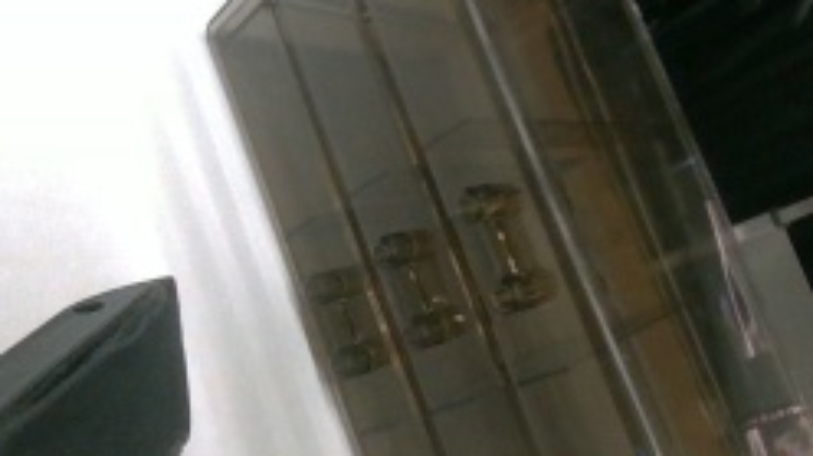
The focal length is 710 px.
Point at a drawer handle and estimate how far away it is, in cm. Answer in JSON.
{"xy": [490, 205], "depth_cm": 19.3}
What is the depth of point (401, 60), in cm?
20.3
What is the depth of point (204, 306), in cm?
21.3
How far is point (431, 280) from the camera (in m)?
0.207
